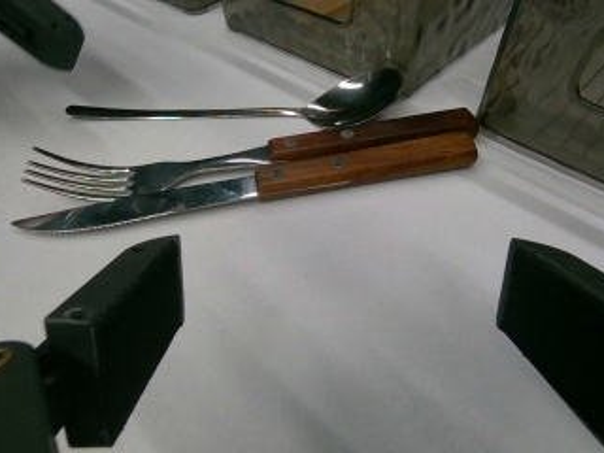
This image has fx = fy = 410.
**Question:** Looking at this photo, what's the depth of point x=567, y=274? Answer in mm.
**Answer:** 77 mm

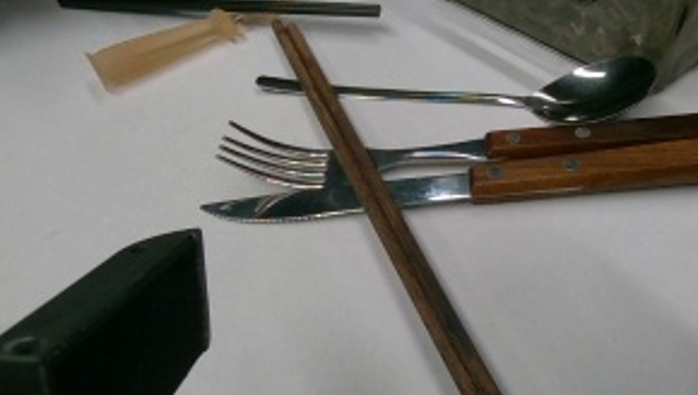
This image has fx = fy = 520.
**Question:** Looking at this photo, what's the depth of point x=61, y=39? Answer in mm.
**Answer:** 351 mm

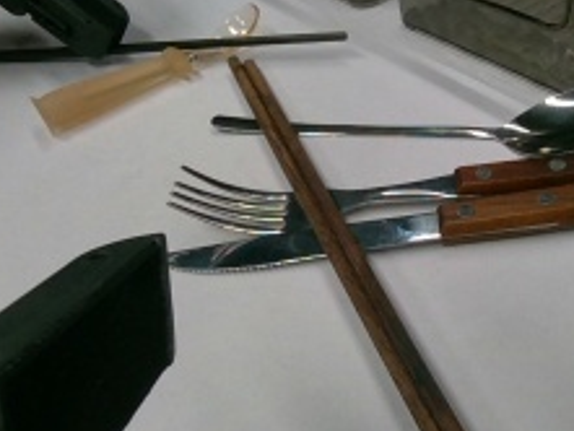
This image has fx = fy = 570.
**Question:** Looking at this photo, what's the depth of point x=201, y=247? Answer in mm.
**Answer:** 218 mm

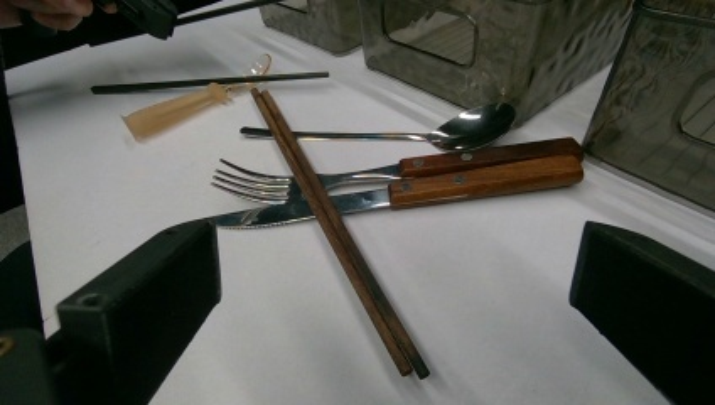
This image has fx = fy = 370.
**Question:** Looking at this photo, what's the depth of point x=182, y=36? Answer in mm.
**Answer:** 432 mm

